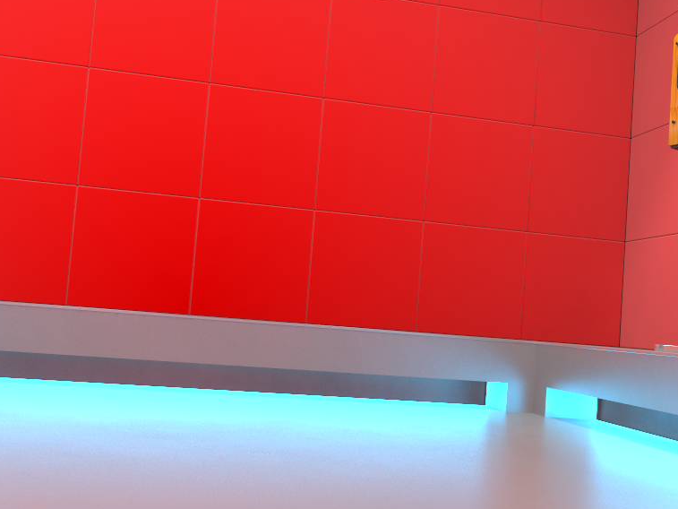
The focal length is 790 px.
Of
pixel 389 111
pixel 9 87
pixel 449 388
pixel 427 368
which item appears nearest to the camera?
pixel 427 368

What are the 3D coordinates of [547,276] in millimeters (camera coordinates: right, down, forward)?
(970, 102, 3680)

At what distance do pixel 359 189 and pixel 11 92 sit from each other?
150cm

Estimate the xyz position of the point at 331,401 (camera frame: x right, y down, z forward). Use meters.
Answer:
(-0.02, 0.50, 2.68)

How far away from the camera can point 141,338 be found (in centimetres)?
254

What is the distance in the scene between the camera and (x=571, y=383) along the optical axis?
251 cm

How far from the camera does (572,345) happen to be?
99.7 inches

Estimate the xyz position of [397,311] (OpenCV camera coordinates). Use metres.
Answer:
(0.26, 0.25, 3.53)

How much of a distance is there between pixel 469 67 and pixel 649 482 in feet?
8.24

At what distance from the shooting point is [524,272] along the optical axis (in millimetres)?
3664

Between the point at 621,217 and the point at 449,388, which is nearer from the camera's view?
the point at 449,388

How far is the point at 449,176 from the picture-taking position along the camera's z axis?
3.62 metres

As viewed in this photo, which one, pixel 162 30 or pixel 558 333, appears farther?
pixel 558 333

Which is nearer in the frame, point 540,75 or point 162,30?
point 162,30

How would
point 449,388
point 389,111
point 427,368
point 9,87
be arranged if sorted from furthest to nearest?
point 389,111, point 9,87, point 449,388, point 427,368

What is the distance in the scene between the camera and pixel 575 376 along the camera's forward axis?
8.19ft

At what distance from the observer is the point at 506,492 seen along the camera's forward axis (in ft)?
4.37

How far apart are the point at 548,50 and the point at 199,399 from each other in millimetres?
2398

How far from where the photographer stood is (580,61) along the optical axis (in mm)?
3787

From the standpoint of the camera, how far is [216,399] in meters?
2.46

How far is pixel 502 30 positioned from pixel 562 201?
2.77 ft

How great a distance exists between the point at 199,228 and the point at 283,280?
42 cm

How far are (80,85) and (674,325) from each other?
8.81 feet
